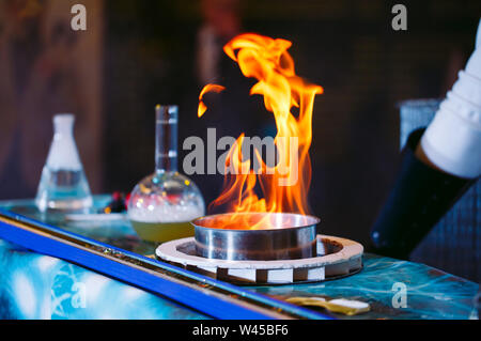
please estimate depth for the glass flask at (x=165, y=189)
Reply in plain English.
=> The glass flask at (x=165, y=189) appears at a camera distance of 5.1ft.
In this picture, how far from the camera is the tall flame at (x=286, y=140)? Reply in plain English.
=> By my estimate, the tall flame at (x=286, y=140) is 4.7ft from the camera.
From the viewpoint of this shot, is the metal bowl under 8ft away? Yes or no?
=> Yes
